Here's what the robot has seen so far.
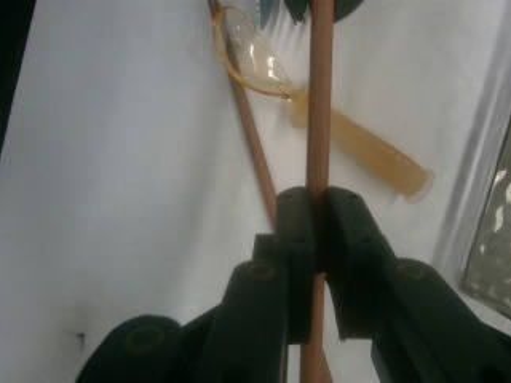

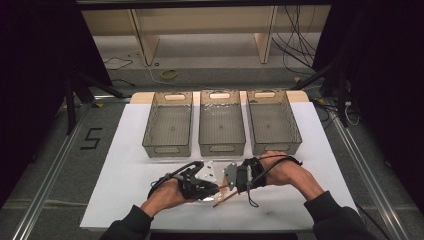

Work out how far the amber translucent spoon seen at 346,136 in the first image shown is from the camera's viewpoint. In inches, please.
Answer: 6.7 inches
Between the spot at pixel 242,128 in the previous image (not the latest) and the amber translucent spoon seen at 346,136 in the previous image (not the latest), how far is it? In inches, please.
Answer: 2.1 inches
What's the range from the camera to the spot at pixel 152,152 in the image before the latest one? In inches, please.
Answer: 6.3 inches
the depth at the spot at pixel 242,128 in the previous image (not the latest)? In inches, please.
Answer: 6.5 inches
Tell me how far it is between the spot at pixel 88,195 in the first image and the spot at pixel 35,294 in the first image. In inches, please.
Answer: 1.9 inches
